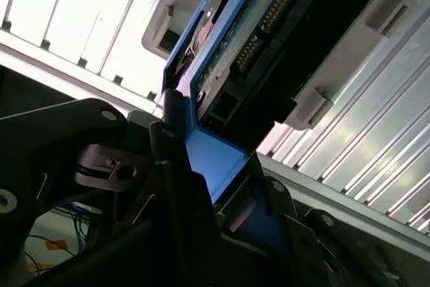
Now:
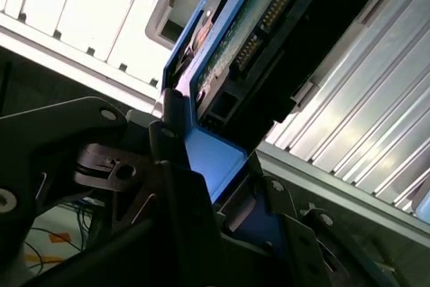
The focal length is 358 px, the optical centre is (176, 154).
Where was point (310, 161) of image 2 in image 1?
[320, 179]
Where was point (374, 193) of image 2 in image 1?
[388, 213]
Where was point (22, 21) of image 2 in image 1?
[7, 30]
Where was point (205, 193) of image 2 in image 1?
on the gripper
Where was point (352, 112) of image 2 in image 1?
[366, 128]
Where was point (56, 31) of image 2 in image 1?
[44, 40]
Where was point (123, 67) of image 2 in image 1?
[118, 79]
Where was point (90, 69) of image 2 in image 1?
[82, 81]
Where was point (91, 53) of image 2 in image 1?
[83, 65]
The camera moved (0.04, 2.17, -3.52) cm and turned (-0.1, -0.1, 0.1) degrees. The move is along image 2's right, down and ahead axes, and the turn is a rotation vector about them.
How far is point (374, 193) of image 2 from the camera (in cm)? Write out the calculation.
Same point in image 1: (388, 213)
Lens distortion: small
With the camera's turn undone = (388, 213) rotated by (0.1, 0.1, -0.1) degrees = (389, 212)
Shift in y = 212 - 193 = 19 px
Pixels from centre = 212 - 154 = 58 px
Depth = (focal length * move down - pixels from centre * move ahead) / shift = (358 * 2.17 - 58 * (-3.52)) / 19 = (776.86 - (-204.16)) / 19 = 981.02 / 19 = 51.6 cm
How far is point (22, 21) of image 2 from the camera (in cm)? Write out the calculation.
Same point in image 1: (7, 30)
Lens distortion: small
With the camera's turn undone = (7, 30) rotated by (0.1, 0.1, -0.1) degrees = (7, 30)
Shift in x = 7 - 22 = -15 px
Pixels from centre = 7 - 176 = -169 px
Depth = (focal length * move right - pixels from centre * move ahead) / shift = (358 * 0.04 - (-169) * (-3.52)) / (-15) = (14.32 - 594.88) / (-15) = -580.56 / (-15) = 38.7 cm
